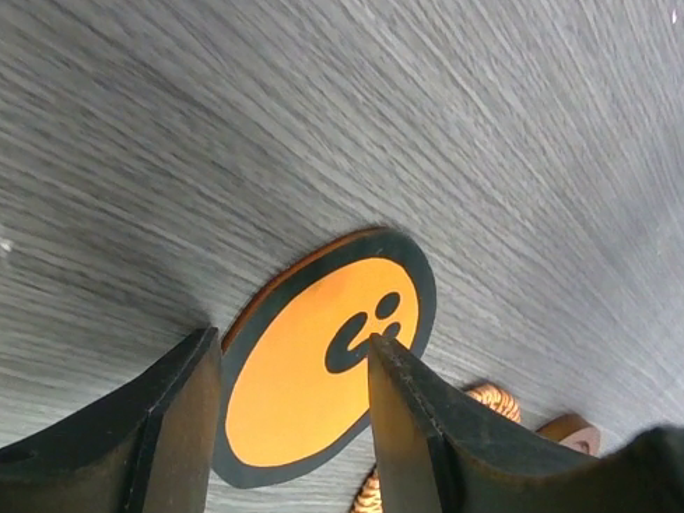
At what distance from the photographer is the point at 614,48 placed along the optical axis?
0.633 feet

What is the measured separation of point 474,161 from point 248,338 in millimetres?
83

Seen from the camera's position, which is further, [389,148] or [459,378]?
[459,378]

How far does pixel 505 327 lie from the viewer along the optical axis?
9.54 inches

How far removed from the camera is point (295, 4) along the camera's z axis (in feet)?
0.392

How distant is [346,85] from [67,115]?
61 millimetres

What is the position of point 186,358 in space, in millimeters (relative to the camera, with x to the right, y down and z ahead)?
(-30, 20, 116)

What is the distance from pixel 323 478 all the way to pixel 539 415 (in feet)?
0.473

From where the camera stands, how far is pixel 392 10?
134 millimetres

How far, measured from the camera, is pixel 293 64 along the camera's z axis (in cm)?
12.6

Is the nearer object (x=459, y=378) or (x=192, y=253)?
(x=192, y=253)

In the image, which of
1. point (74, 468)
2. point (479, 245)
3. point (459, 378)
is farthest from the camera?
point (459, 378)

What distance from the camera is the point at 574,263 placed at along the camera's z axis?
0.822 feet

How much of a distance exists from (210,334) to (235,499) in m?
0.080

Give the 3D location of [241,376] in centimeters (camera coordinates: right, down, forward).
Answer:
(-2.7, 3.2, 15.8)

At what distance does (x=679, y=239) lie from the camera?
1.011ft

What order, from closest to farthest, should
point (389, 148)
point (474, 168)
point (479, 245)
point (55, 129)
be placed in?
point (55, 129)
point (389, 148)
point (474, 168)
point (479, 245)

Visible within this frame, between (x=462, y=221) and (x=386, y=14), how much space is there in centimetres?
7.5

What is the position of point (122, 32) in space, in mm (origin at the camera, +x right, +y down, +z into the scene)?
(-38, -38, 102)

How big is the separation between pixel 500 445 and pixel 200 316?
0.086 meters

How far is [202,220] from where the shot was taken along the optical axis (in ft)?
0.428

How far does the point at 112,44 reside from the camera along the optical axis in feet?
0.333

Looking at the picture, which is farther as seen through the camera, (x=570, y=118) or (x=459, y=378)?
(x=459, y=378)
